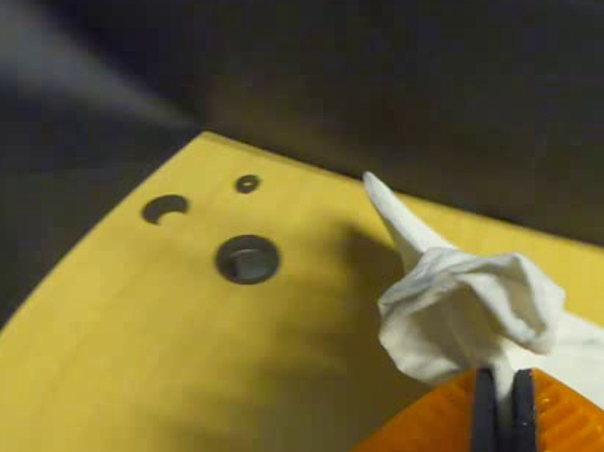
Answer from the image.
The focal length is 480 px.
how much farther the larger round grommet at pixel (249,261) is than the spot at (525,322) = 0.253 m.
farther of the spot at (138,339) and the trousers at pixel (512,319) = The spot at (138,339).
the spot at (259,138) distance from lens = 0.433 m.
camera-to-spot at (545,75) distance = 0.231 m.
